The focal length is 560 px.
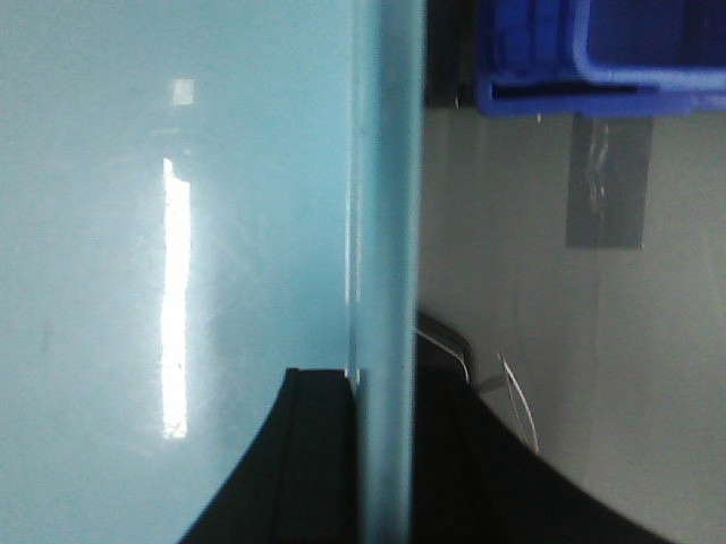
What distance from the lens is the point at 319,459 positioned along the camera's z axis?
0.081 m

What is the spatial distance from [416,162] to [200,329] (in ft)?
0.348

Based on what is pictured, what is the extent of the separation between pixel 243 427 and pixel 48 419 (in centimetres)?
6.2

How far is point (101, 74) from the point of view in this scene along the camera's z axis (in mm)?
149

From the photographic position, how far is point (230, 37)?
6.53 inches

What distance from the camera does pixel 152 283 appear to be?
167mm

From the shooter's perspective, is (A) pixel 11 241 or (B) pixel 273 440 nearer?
(B) pixel 273 440

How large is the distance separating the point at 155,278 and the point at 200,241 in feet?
0.062

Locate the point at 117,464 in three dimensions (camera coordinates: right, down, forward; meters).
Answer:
(-0.083, 0.072, 0.190)

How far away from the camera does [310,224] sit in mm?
178

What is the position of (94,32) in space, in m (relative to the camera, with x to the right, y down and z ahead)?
(-0.072, -0.060, 0.150)

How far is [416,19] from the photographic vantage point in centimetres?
8.6

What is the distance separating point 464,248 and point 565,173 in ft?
0.695

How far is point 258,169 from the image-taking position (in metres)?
0.160

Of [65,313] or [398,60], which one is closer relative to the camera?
[398,60]

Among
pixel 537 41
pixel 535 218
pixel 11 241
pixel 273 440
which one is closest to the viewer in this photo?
pixel 273 440

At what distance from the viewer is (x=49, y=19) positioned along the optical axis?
15.4 cm

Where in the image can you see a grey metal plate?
[610,180]
